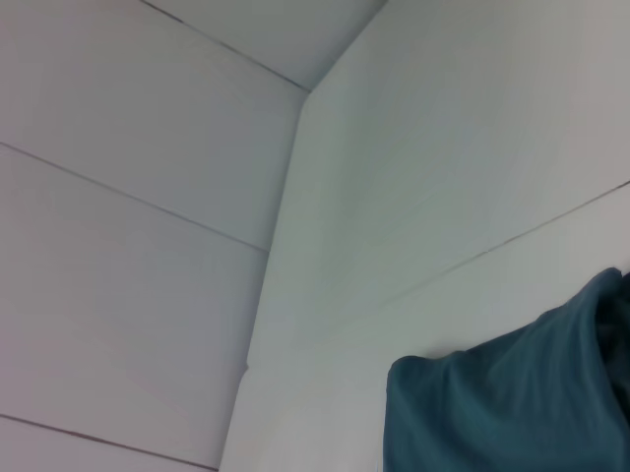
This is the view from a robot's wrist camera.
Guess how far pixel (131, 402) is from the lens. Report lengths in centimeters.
88.9 centimeters or so.

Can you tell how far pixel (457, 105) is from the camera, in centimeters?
About 67.3 centimeters from the camera.

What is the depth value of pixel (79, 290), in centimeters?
Close to 91.1 centimeters.

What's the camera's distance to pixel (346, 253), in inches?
About 31.0 inches from the camera.

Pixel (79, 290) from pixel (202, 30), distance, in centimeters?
Roughly 57.2 centimeters.

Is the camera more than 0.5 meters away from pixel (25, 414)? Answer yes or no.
Yes.

